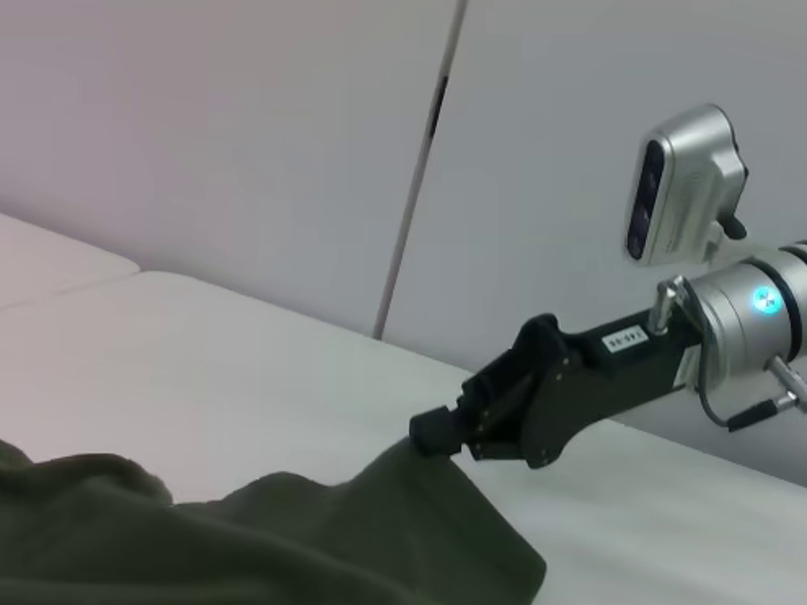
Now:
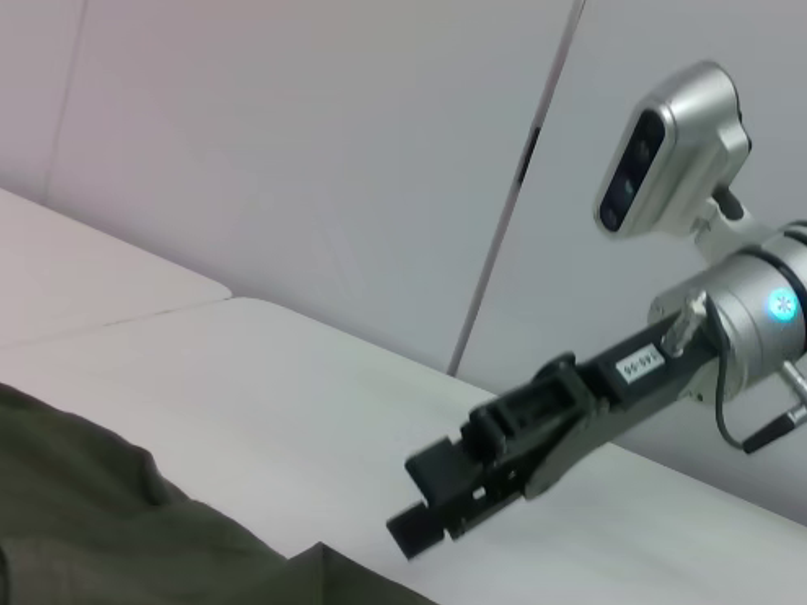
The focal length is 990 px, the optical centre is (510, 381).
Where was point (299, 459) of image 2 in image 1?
[214, 433]
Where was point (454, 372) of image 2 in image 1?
[379, 335]
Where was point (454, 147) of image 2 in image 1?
[361, 101]
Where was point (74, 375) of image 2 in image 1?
out of view
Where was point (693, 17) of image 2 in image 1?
out of view
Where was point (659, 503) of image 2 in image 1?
[594, 453]
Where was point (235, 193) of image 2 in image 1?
[136, 161]
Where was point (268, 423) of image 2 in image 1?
[180, 398]
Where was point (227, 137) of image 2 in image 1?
[122, 103]
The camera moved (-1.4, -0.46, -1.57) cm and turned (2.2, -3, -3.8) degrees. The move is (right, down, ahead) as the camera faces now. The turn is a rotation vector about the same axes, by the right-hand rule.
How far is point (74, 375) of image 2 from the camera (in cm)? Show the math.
In image 1: out of view, so can't triangulate
Estimated depth ≈ 55.1 cm
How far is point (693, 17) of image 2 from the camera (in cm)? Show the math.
In image 1: out of view, so can't triangulate
Estimated depth ≈ 68.4 cm
